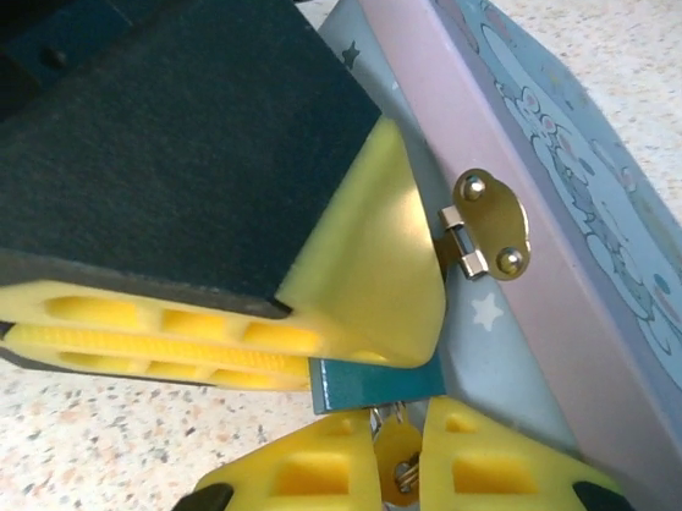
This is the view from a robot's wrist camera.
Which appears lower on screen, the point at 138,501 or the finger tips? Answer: The point at 138,501
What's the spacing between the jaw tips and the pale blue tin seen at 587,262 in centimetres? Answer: Approx. 4.8 centimeters
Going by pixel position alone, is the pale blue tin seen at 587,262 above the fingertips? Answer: Yes
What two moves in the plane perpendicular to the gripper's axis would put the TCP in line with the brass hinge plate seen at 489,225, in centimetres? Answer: 1.7 centimeters to the right, 3.7 centimeters up
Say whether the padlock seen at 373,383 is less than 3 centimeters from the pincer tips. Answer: Yes
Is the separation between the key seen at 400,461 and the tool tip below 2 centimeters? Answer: Yes
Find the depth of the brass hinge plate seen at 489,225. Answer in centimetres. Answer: Approx. 9.1 centimeters
